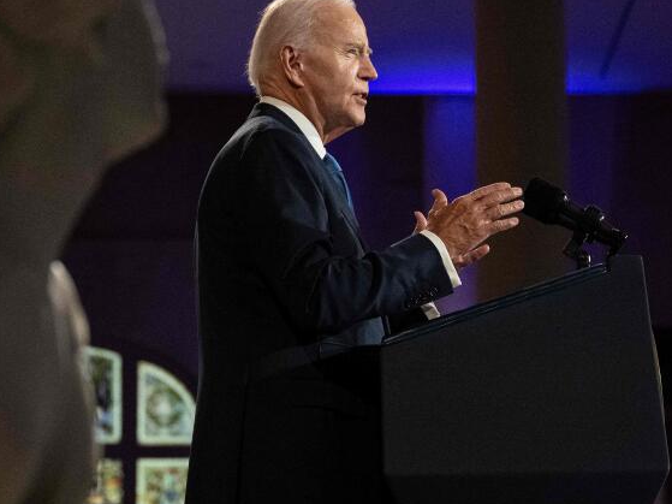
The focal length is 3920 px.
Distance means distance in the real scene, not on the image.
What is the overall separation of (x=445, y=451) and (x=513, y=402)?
0.12 m

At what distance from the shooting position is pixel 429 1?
2087 cm

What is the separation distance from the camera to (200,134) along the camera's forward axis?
2473 cm

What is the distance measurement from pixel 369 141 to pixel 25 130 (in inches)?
885

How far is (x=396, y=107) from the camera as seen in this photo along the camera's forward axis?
25.0m

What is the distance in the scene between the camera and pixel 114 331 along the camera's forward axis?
24.3 metres

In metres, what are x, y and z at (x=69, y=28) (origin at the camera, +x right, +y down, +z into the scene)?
(-0.17, -0.14, 2.46)

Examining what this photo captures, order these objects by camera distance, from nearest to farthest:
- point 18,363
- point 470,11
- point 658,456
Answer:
1. point 18,363
2. point 658,456
3. point 470,11

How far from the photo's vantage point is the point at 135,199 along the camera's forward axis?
80.6 feet

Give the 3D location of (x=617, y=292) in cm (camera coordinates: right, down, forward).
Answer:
(38, 6, 531)

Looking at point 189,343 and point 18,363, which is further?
point 189,343

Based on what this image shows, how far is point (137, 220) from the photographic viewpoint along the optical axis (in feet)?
80.3

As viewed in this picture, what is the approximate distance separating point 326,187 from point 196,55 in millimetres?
17035

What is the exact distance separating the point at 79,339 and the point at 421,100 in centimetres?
2247

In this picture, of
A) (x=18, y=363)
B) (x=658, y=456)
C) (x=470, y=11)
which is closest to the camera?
(x=18, y=363)

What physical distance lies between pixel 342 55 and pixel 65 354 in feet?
12.6

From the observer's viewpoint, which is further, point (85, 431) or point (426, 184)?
point (426, 184)

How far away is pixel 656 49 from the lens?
22.7 meters

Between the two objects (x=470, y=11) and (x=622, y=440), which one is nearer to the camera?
(x=622, y=440)

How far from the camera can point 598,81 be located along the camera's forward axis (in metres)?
24.3

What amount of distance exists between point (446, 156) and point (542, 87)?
11.5m

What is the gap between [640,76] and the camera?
24002 millimetres

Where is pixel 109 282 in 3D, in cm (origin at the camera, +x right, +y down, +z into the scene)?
(-140, 19, 2435)
